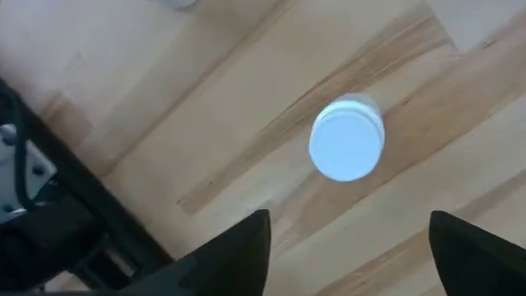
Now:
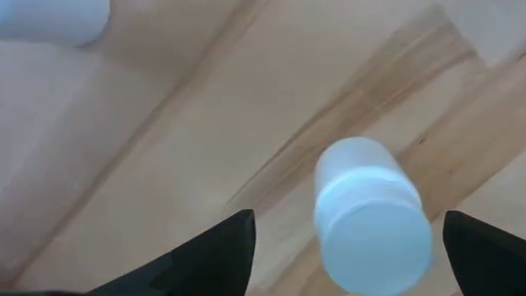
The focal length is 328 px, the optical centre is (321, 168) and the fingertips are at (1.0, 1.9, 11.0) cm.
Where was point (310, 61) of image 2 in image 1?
[331, 33]
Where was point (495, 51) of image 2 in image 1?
[466, 40]
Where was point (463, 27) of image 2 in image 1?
[444, 20]
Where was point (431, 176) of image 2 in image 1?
[410, 131]
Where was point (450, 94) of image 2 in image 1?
[429, 70]
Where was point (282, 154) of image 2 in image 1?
[302, 99]
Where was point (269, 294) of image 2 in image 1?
[281, 207]
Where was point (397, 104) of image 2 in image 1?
[389, 73]
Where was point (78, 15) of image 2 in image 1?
out of view
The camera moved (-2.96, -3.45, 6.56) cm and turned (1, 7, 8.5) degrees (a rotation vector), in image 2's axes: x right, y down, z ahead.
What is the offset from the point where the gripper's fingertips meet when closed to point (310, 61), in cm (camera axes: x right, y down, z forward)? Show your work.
Match in image 1: (331, 33)
Lens distortion: small
With the camera's turn undone = (331, 33) rotated by (-1, -7, -8.5) degrees = (271, 42)
Parallax in x = 271 - 310 = -39 px
Pixels from centre = 271 - 321 = -50 px
Depth = (focal length × move right - pixels from centre × move ahead) / parallax = (328 × (-2.96) - (-50) × 6.56) / (-39) = (-970.88 - (-328)) / (-39) = -642.88 / (-39) = 16.5 cm
Right of the camera = (x - centre x) × depth / focal length = (310 - 321) × 16.5 / 328 = -0.6 cm
Down from the camera = (y - centre y) × depth / focal length = (61 - 168) × 16.5 / 328 = -5.4 cm
Offset = (right, down, depth) - fingertips = (-0.6, -5.4, 16.5) - (1.0, 1.9, 11.0) = (-1.6, -7.3, 5.5) cm
Between the fingers? no
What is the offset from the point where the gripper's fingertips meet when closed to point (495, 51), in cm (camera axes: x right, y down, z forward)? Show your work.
Match in image 1: (466, 40)
Lens distortion: small
With the camera's turn undone = (466, 40) rotated by (-1, -7, -8.5) degrees = (401, 35)
Parallax in x = 401 - 495 = -94 px
Pixels from centre = 401 - 321 = 80 px
Depth = (focal length × move right - pixels from centre × move ahead) / parallax = (328 × (-2.96) - 80 × 6.56) / (-94) = (-970.88 - 524.8) / (-94) = -1495.68 / (-94) = 15.9 cm
Right of the camera = (x - centre x) × depth / focal length = (495 - 321) × 15.9 / 328 = 8.4 cm
Down from the camera = (y - centre y) × depth / focal length = (51 - 168) × 15.9 / 328 = -5.7 cm
Offset = (right, down, depth) - fingertips = (8.4, -5.7, 15.9) - (1.0, 1.9, 11.0) = (7.4, -7.6, 4.9) cm
Between the fingers? no
